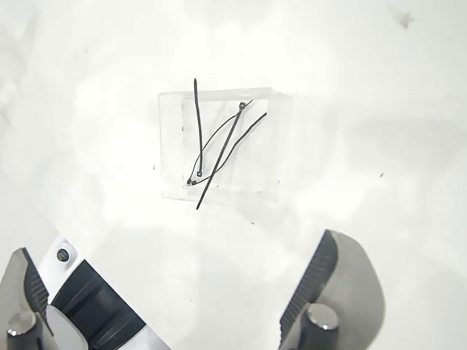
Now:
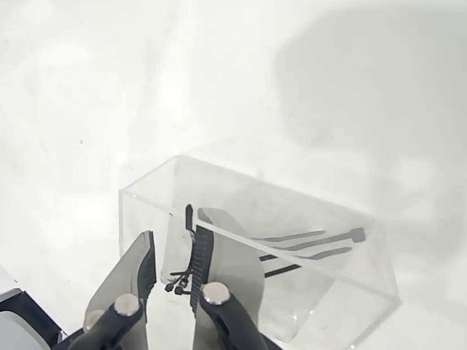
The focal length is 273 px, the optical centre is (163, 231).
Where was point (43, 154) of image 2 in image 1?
[107, 122]
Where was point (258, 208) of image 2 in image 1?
[224, 111]
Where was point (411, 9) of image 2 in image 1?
[259, 11]
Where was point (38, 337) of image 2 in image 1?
[75, 330]
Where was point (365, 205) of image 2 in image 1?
[268, 91]
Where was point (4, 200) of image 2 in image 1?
[74, 167]
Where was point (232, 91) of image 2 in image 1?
[203, 58]
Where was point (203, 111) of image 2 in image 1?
[192, 71]
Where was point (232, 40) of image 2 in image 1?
[200, 38]
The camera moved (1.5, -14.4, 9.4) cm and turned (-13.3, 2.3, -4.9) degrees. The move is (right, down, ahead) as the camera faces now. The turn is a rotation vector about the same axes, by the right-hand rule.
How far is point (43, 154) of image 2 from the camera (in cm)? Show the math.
Match in image 1: (107, 122)
Lens distortion: small
Corrected for the turn = (107, 122) rotated by (13.3, -2.3, 4.9) degrees = (101, 32)
Disparity in y = 32 − 154 = -122 px
Pixels from centre = 32 − 231 = -199 px
Depth = (focal length × move down − pixels from centre × move ahead) ÷ disparity = (273 × (-14.4) − (-199) × 9.4) ÷ (-122) = (-3931.2 − (-1870.6)) ÷ (-122) = -2060.6 ÷ (-122) = 16.9 cm
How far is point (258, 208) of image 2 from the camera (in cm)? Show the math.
Match in image 1: (224, 111)
Lens distortion: small
Corrected for the turn = (224, 111) rotated by (13.3, -2.3, 4.9) degrees = (235, 33)
Disparity in y = 33 − 208 = -175 px
Pixels from centre = 33 − 231 = -198 px
Depth = (focal length × move down − pixels from centre × move ahead) ÷ disparity = (273 × (-14.4) − (-198) × 9.4) ÷ (-175) = (-3931.2 − (-1861.2)) ÷ (-175) = -2070 ÷ (-175) = 11.8 cm
